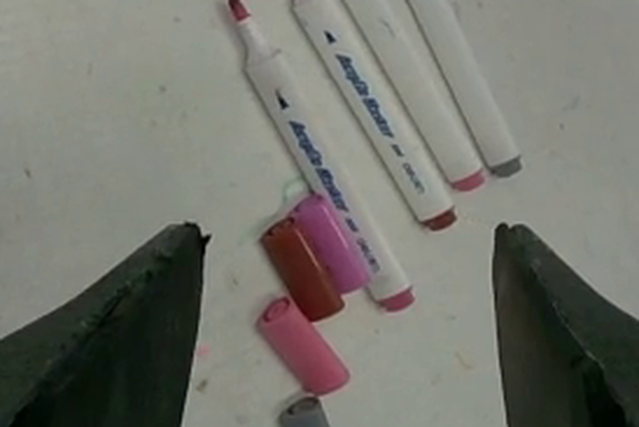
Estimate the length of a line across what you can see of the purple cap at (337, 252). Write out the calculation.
Real size ≈ 3.2 cm
Edges: (303, 199), (360, 287)
Size in pixels = √((360 - 303)² + (287 - 199)²) = 105 px
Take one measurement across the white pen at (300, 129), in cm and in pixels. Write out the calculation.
Real size ≈ 11.0 cm
Edges: (228, 1), (400, 308)
Size in pixels = √((400 - 228)² + (308 - 1)²) = 352 px
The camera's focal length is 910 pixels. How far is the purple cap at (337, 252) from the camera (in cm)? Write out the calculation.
Depth = focal length × real size / size in pixels = 910 × 3.2 / 105 = 27.7 cm
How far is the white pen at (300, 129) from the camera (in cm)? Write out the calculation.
Depth = focal length × real size / size in pixels = 910 × 11.0 / 352 = 28.4 cm
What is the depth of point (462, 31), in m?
0.340
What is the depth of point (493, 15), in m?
0.366
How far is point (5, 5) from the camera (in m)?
0.220
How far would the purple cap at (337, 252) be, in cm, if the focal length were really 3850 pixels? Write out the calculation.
Depth = focal length × real size / size in pixels = 3850 × 3.2 / 105 = 117.3 cm
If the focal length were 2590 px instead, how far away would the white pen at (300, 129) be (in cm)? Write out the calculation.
Depth = focal length × real size / size in pixels = 2590 × 11.0 / 352 = 80.9 cm
